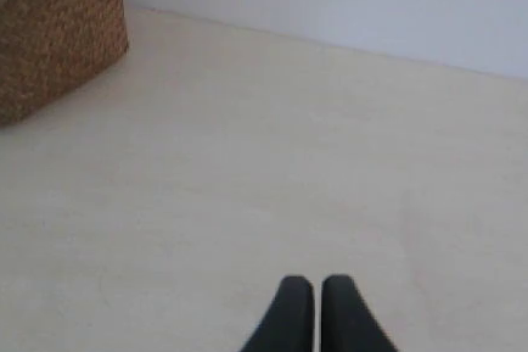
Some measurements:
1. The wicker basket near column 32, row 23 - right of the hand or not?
No.
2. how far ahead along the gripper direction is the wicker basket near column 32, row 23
36.7 centimeters.
